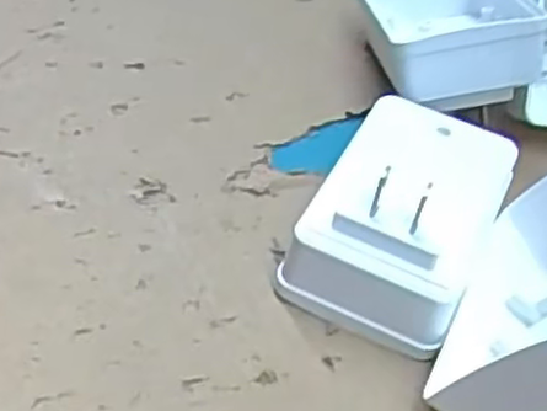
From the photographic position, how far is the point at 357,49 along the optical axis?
390mm

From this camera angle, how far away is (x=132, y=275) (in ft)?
0.939

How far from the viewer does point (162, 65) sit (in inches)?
14.42

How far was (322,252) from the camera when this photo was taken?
272mm

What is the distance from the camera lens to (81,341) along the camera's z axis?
0.866 ft

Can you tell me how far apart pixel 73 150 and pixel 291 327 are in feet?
0.342

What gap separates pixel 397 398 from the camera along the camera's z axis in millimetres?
268

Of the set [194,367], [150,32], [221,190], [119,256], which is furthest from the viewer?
[150,32]

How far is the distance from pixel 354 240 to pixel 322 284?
1.7cm

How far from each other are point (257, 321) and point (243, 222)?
0.043 meters

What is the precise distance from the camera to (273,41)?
39.0cm

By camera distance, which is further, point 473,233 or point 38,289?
point 473,233

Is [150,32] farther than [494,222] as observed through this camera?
Yes

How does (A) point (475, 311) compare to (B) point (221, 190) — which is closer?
(A) point (475, 311)

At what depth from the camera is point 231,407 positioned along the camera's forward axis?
25.7 cm

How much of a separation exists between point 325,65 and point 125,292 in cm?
14.4

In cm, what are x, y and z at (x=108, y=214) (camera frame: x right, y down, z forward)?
(-5.4, 0.3, 30.2)

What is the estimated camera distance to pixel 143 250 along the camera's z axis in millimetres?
294

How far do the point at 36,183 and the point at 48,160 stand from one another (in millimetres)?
12

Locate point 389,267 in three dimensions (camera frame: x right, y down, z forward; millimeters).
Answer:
(33, 18, 268)

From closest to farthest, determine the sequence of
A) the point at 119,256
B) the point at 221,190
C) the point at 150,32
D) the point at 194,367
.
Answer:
the point at 194,367
the point at 119,256
the point at 221,190
the point at 150,32

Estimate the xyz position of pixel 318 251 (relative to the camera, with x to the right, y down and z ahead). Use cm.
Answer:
(1.3, 1.4, 27.2)
